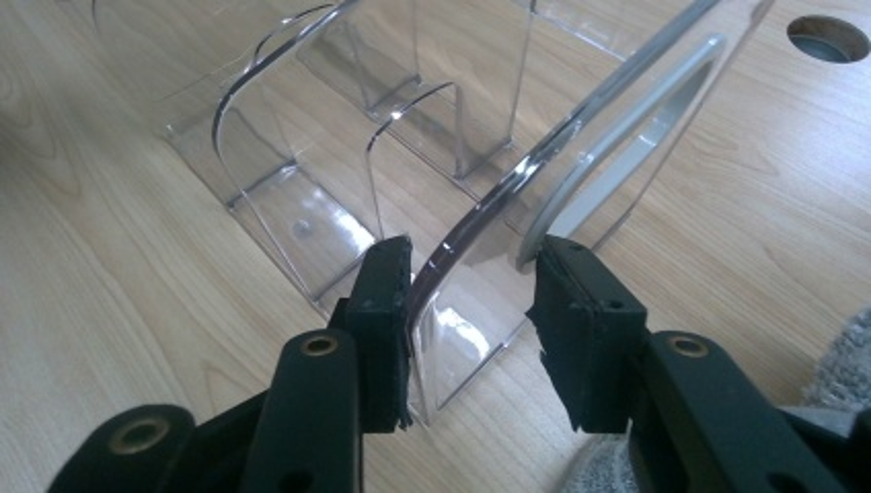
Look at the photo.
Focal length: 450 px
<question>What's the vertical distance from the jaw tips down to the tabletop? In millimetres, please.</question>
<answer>The fingertips are 101mm off the tabletop.</answer>
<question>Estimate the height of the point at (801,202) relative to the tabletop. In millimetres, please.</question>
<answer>The point at (801,202) is 0mm above the tabletop.</answer>
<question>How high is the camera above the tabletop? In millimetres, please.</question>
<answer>The lens's height over the tabletop is 203mm.</answer>
